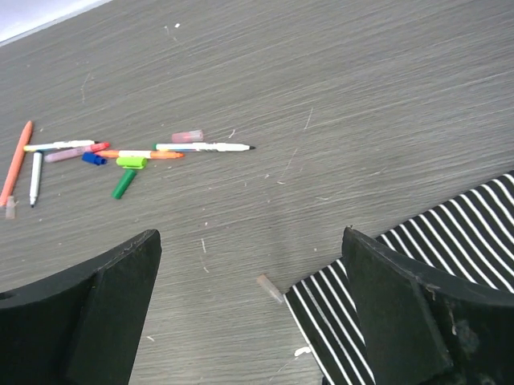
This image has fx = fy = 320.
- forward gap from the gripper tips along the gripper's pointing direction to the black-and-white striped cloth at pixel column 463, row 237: 2.6 in.
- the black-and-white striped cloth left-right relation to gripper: Right.
